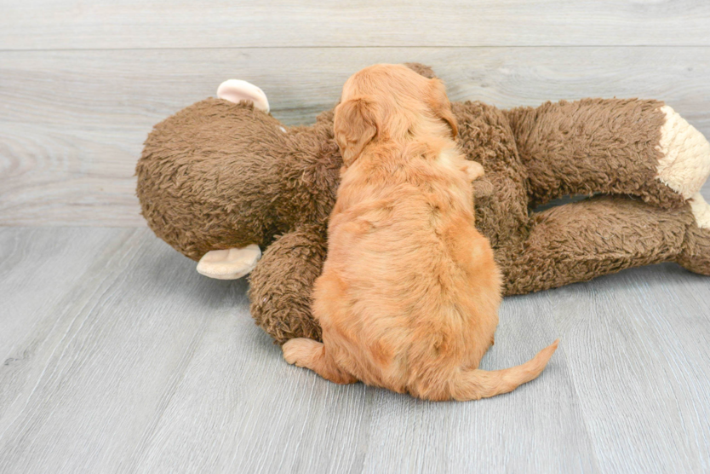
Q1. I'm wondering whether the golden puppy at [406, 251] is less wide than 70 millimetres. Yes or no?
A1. no

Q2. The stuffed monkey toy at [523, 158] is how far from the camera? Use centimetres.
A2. 81.8

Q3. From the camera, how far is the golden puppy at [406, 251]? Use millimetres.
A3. 644

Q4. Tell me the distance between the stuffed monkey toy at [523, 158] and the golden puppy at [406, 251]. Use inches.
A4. 8.8

